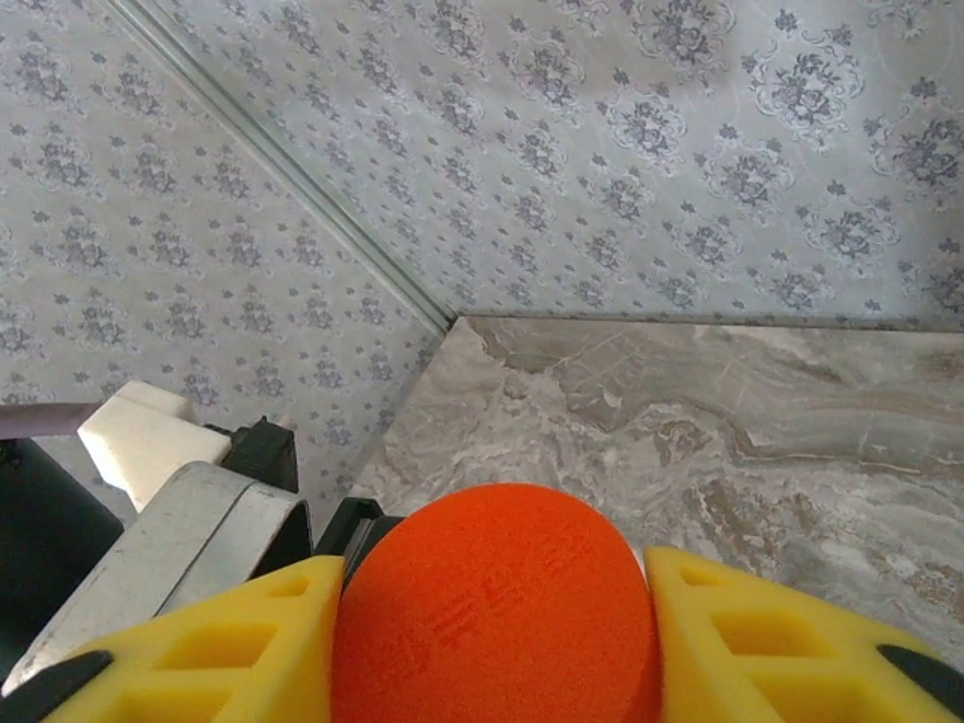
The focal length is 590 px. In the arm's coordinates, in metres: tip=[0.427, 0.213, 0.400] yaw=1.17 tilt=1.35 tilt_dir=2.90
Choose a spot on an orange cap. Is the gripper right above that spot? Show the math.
Orange cap: at (500, 609)
Going straight down, the gripper lands at: (490, 584)
Error right in the picture ≈ 0.004 m
Error up in the picture ≈ -0.006 m
Picture right, in the arm's axes = (cos(yaw), sin(yaw)) = (cos(1.17), sin(1.17)) = (0.390, 0.921)
Picture up, in the arm's axes = (-sin(yaw), cos(yaw)) = (-0.921, 0.390)
Move = error right × picture right + error up × picture up = 0.004 × (0.390, 0.921) + (-0.006) × (-0.921, 0.390) = (0.007, 0.001) m
Target = tip + move = (0.427, 0.213) + (0.007, 0.001) = (0.434, 0.214) m
Length of the move = √(0.007² + 0.001²) = 0.007 m
Lined up (within 0.02 m)? 0.007 < 0.02, so yes
